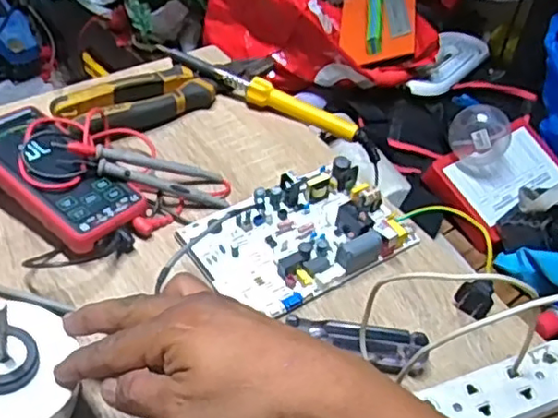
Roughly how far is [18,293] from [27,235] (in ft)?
0.198

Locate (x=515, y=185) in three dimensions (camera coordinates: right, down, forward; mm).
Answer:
(385, -38, 1019)

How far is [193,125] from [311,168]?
129 mm

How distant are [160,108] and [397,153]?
56.6cm

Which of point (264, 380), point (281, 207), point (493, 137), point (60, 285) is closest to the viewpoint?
point (264, 380)

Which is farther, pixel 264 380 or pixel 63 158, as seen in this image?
pixel 63 158

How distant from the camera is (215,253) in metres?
0.510

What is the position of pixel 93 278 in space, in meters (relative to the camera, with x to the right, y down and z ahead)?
(-0.142, 0.054, 0.491)

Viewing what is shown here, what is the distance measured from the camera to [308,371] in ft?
1.061

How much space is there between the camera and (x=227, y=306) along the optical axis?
355mm

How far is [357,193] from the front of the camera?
0.551 m

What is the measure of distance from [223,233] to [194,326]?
7.73 inches

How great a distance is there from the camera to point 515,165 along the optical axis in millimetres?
1033

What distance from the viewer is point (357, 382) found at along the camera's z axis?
0.326m

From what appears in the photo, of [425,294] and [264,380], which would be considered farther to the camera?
[425,294]

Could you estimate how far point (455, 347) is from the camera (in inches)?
18.33

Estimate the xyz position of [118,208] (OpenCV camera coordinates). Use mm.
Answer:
(-127, 0, 509)

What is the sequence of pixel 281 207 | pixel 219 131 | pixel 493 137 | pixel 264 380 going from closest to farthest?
pixel 264 380, pixel 281 207, pixel 219 131, pixel 493 137

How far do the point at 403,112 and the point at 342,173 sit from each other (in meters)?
0.606

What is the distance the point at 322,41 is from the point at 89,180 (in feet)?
2.062

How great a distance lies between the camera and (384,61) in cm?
110.0

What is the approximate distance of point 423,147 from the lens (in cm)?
108.4

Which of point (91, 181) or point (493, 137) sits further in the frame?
point (493, 137)
